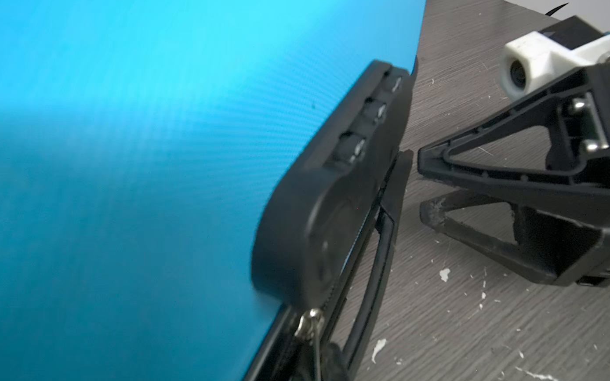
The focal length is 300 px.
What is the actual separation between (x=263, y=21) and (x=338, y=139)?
0.033 m

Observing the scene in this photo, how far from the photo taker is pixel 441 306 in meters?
0.206

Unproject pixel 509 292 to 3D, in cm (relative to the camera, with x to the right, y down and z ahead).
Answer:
(14.9, 6.9, 20.9)

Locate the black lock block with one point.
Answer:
(322, 215)

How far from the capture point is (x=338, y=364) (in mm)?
80

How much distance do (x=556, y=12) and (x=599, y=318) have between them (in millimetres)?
613

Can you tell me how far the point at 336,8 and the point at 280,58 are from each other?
28mm

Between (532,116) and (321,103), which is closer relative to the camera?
(321,103)

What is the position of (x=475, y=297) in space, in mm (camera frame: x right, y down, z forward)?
(124, 73, 208)

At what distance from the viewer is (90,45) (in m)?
0.043

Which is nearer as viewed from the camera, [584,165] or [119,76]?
[119,76]

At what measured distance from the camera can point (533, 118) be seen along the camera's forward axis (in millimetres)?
152

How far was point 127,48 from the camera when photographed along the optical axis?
0.046m

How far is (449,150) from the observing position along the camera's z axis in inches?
6.11

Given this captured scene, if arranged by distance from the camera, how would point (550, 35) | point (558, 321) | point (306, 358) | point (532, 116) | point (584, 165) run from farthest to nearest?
point (558, 321), point (550, 35), point (532, 116), point (584, 165), point (306, 358)

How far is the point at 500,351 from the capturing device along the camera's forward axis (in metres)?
0.185

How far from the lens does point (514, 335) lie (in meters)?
0.190

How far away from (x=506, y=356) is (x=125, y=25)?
0.242 metres
